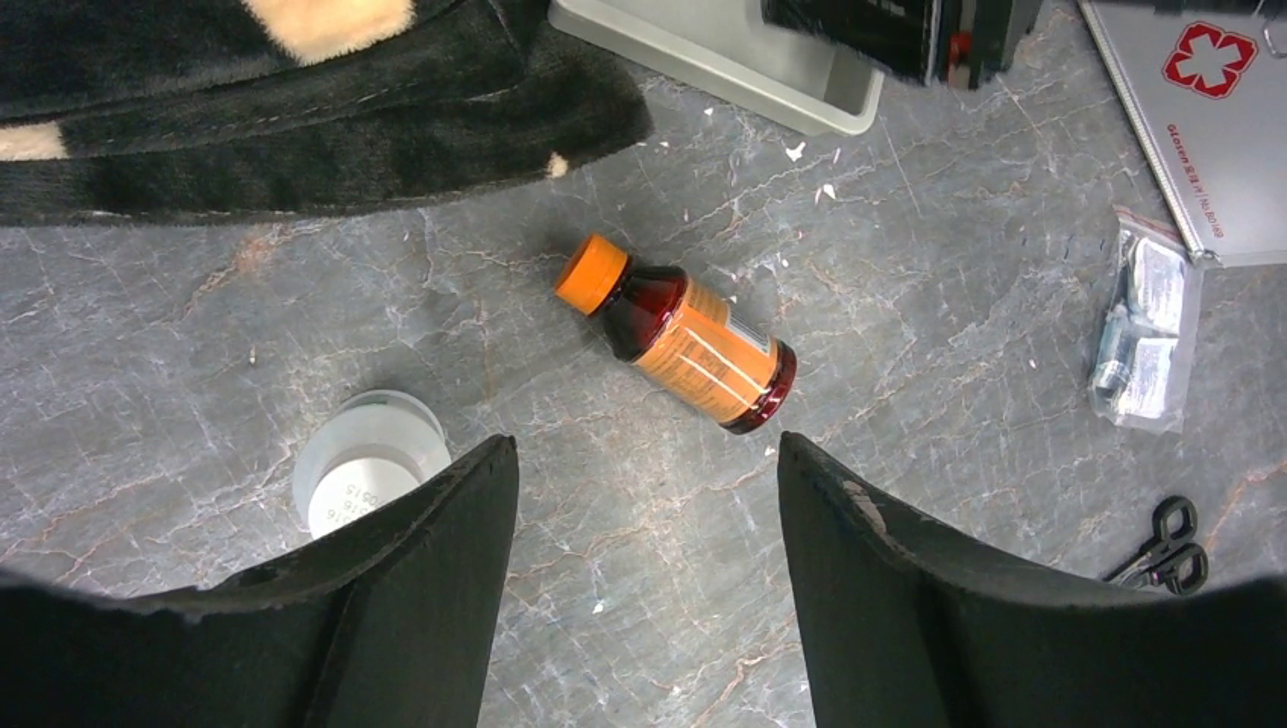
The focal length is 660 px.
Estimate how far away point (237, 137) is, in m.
0.227
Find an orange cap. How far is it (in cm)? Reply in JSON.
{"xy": [597, 266], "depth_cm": 24.5}
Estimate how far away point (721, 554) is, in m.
0.310
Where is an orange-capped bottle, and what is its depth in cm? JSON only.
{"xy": [677, 332], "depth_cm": 24.8}
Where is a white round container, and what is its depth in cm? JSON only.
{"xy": [372, 454], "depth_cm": 17.0}
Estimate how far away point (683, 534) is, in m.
0.303
